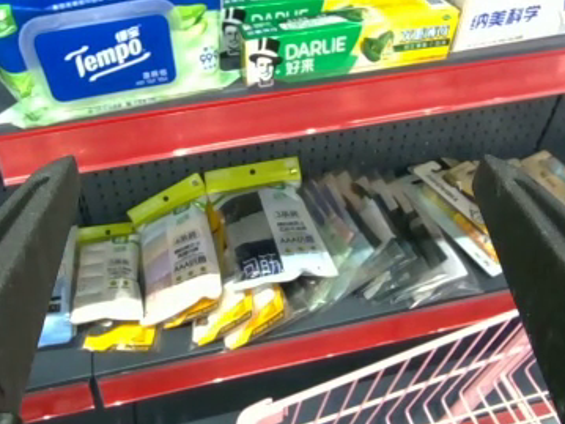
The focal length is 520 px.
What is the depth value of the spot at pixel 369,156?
89.3 cm
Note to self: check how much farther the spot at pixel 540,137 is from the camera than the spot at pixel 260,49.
62.6 cm
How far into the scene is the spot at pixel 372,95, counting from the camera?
44.5 cm
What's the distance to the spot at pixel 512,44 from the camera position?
48.9 cm
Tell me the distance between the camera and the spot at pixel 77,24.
33.3 cm
